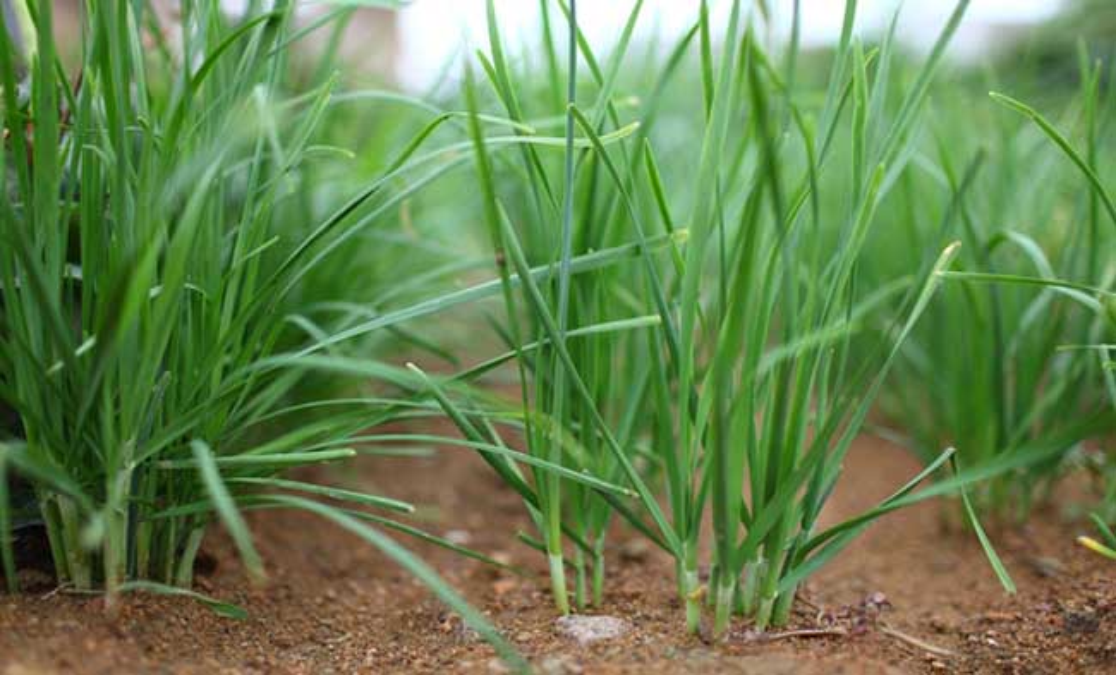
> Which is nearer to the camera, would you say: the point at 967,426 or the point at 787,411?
the point at 787,411
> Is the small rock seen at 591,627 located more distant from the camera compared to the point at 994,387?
no
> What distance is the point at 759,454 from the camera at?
about 19.9 inches
